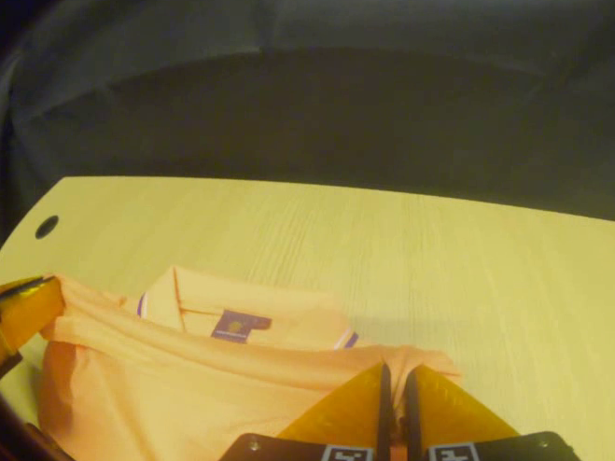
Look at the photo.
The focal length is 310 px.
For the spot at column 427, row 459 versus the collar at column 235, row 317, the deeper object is the collar at column 235, row 317.
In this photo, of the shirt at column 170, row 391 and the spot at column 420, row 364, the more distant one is the shirt at column 170, row 391.
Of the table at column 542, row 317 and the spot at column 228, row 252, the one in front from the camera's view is the table at column 542, row 317.
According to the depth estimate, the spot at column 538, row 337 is 0.165 m from the camera.
